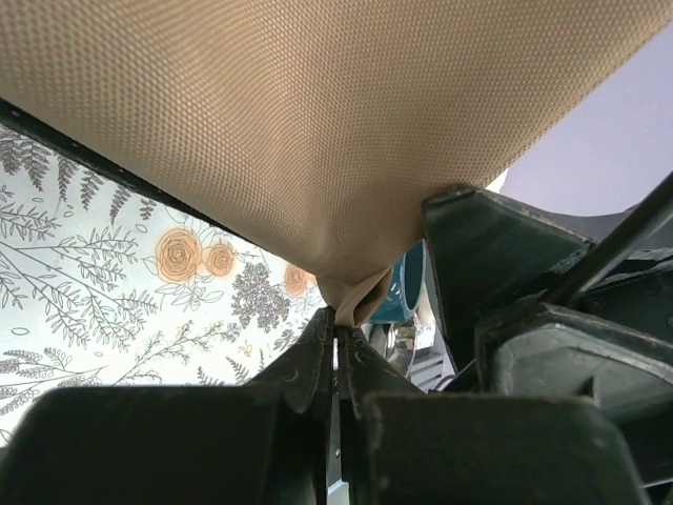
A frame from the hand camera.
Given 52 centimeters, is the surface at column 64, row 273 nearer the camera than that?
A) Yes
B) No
A
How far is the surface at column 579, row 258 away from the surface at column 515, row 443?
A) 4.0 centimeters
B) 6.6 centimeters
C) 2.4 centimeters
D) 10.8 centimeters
D
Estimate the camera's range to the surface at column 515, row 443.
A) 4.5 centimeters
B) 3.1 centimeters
B
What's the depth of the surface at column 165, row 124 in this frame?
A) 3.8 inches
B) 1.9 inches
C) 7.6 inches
A
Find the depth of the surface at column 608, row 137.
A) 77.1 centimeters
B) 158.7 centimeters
A
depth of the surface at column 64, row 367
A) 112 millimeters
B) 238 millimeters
B
